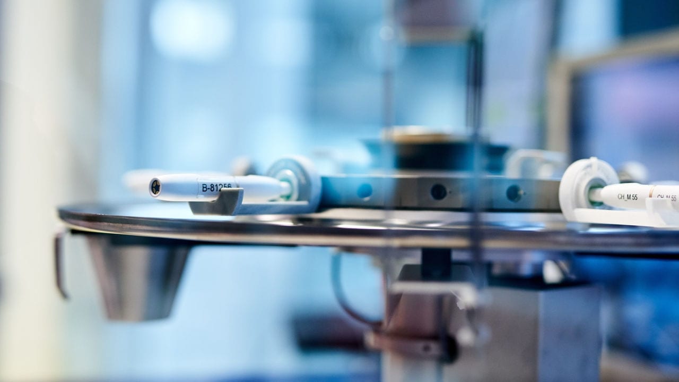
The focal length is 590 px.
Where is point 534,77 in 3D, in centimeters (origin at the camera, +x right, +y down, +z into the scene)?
(37, -22, 112)

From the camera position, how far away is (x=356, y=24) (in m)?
1.49

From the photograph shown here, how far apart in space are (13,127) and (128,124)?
0.93ft

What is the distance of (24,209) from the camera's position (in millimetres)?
1146

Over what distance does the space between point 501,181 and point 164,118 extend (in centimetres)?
117

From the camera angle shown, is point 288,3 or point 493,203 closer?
point 493,203

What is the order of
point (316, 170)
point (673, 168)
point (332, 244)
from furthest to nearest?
point (673, 168)
point (316, 170)
point (332, 244)

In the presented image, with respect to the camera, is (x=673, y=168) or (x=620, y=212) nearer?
(x=620, y=212)

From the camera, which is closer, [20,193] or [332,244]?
[332,244]

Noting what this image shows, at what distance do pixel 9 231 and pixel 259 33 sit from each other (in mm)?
716

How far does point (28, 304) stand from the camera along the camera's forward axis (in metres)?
1.18

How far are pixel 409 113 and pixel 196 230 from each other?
81 cm

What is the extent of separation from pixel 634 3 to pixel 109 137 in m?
1.07

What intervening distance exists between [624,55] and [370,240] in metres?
0.84

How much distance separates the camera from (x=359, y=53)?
1499 millimetres

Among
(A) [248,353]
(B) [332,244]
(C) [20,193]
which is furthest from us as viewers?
(A) [248,353]

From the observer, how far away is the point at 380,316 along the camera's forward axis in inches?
15.6

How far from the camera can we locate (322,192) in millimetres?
355

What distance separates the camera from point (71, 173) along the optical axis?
1.20 m

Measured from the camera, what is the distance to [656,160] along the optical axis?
0.89 meters

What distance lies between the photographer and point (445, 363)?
0.40m

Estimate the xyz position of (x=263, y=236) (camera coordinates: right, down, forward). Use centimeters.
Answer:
(-4, 2, 29)

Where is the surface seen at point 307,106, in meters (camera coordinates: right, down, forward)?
(-0.08, -0.22, 1.51)
